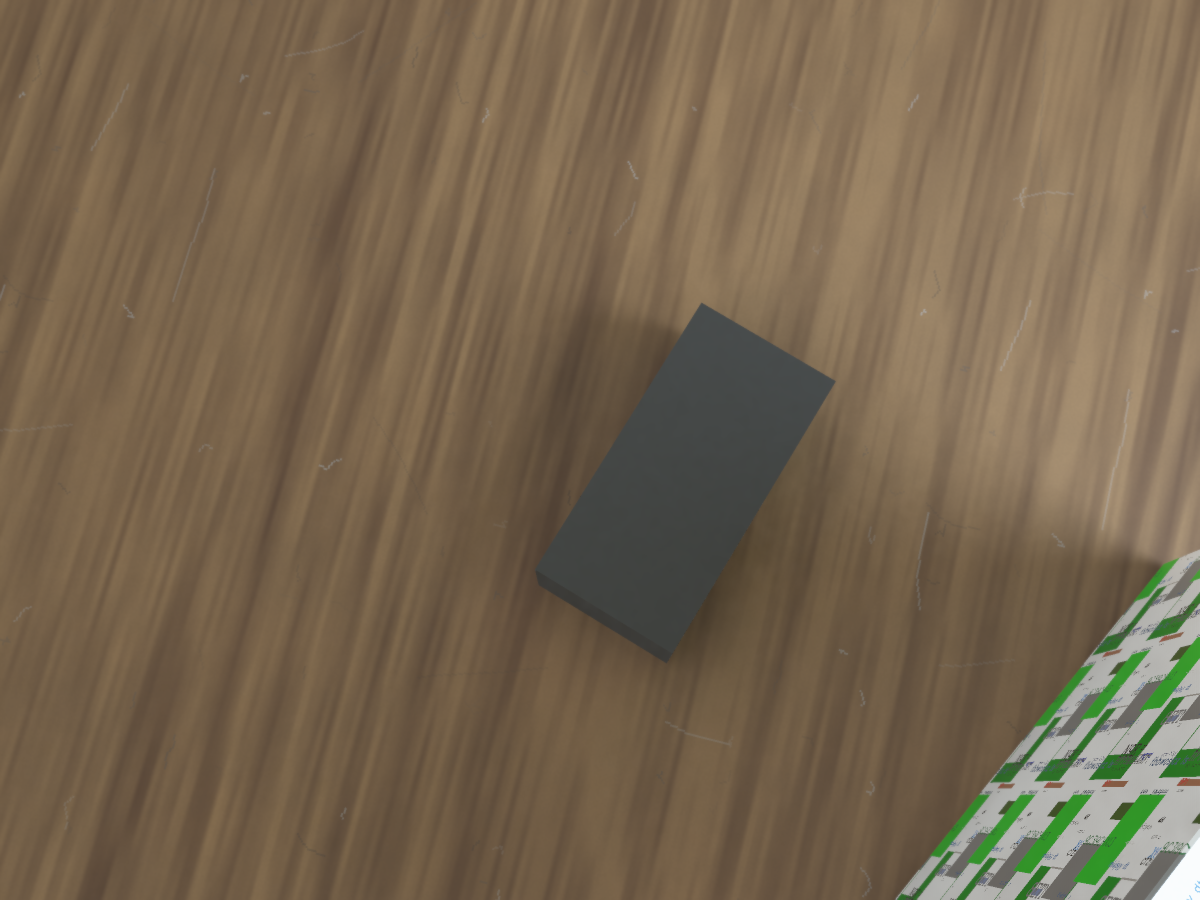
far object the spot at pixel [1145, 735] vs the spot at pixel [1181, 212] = spot at pixel [1181, 212]
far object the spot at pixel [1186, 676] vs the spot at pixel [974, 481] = spot at pixel [974, 481]
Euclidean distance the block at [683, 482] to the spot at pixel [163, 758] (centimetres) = 18.9
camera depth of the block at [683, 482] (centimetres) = 51.2
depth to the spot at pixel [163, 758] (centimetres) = 53.1
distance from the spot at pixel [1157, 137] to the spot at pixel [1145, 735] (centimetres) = 25.3
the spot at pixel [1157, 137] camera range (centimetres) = 57.7
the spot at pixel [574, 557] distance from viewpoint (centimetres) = 50.7
